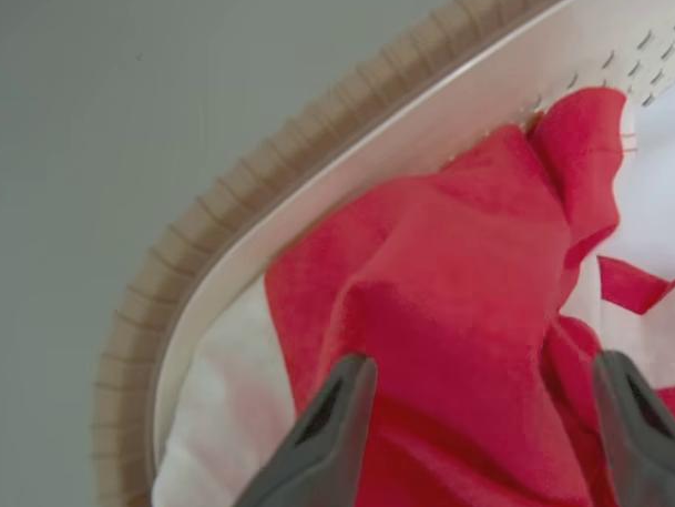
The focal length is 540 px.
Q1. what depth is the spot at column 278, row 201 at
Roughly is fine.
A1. 0.13 metres

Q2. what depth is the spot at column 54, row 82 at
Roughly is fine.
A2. 0.33 metres

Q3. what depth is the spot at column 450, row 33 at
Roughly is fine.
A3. 0.13 metres

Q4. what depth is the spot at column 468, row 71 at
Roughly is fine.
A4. 0.13 metres

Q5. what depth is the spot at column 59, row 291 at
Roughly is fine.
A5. 0.32 metres

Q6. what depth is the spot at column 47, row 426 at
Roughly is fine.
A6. 0.31 metres

